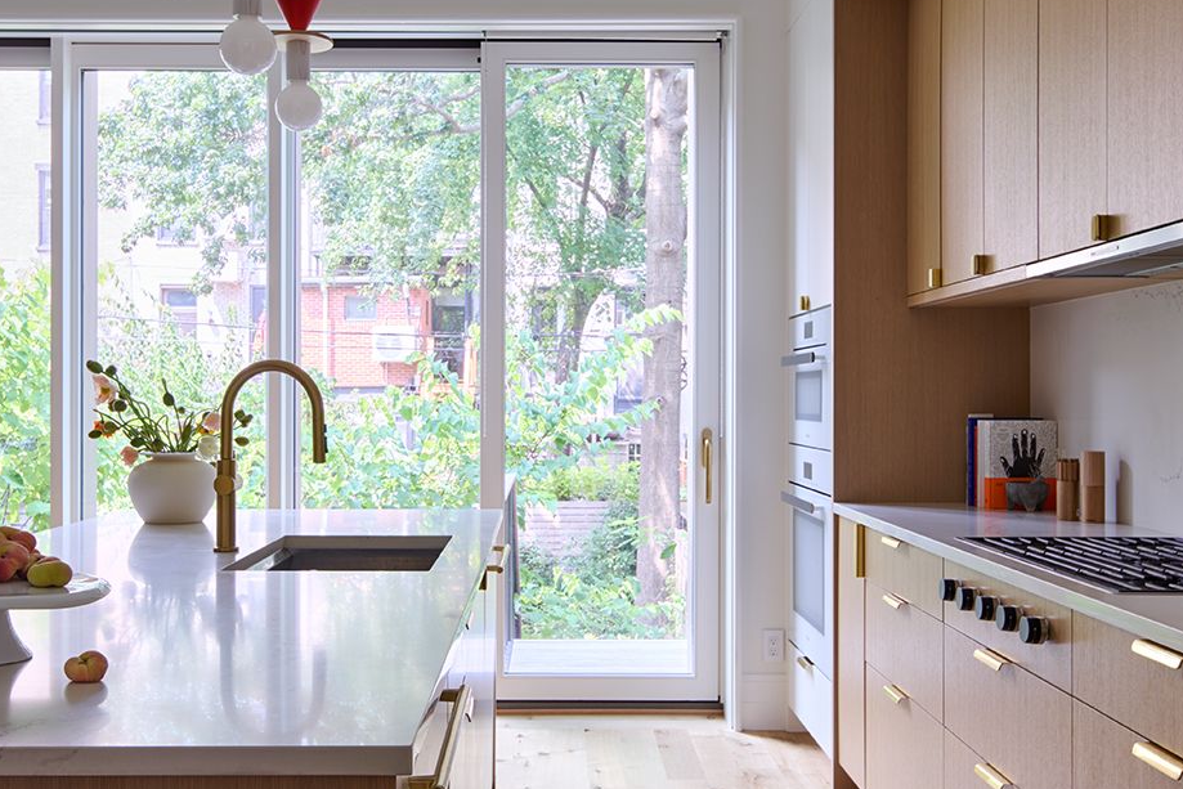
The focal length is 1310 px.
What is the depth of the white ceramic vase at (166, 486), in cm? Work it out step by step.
Opposite edges: (126, 489), (214, 489)
Real span: about 20.0 cm
Span in pixels = 214 - 126 = 88 px
Depth = focal length * real span / span in pixels = 1310 * 20.0 / 88 = 297.7 cm
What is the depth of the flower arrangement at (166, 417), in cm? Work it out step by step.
Opposite edges: (86, 369), (252, 423)
Real span: about 39.7 cm
Span in pixels = sqrt((252 - 86)^2 + (423 - 369)^2) = 175 px
Depth = focal length * real span / span in pixels = 1310 * 39.7 / 175 = 297.2 cm
